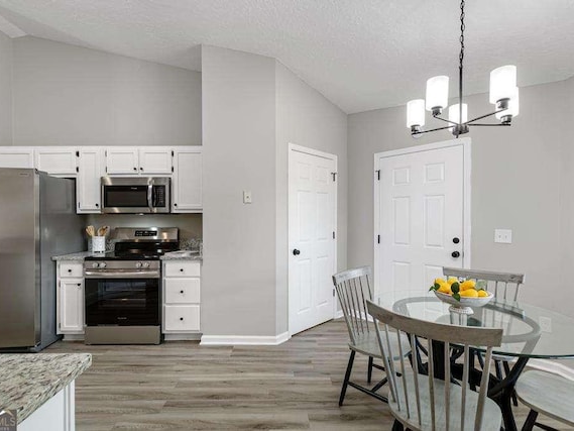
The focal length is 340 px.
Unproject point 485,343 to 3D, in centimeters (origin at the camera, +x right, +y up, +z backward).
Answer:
(73, -47, -126)

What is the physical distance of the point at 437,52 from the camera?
9.85 ft

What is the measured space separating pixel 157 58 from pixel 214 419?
149 inches

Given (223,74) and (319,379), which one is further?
(223,74)

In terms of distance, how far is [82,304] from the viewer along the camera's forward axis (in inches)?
136

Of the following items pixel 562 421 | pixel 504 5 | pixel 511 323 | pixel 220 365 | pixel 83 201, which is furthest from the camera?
pixel 83 201

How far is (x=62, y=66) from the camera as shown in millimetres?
4049

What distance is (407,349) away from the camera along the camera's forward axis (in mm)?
2270

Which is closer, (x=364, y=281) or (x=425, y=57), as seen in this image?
(x=425, y=57)

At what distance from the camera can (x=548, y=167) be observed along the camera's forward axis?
326 cm

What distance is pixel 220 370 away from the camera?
284 cm

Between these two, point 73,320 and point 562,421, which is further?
point 73,320

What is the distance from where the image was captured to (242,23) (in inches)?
115

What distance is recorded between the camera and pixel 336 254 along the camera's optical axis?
4373 mm

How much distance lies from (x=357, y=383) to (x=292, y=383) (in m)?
0.52

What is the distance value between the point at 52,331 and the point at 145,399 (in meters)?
1.71

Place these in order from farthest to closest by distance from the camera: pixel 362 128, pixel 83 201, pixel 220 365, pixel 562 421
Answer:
pixel 362 128
pixel 83 201
pixel 220 365
pixel 562 421

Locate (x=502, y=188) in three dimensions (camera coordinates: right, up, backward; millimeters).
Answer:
(2162, 273, -3467)

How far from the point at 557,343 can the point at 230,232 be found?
261 cm

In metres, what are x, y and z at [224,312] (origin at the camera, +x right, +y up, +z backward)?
(-0.64, -0.99, -3.43)

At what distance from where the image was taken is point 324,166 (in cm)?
416

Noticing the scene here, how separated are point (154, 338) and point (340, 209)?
8.72 ft

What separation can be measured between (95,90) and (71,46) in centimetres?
61
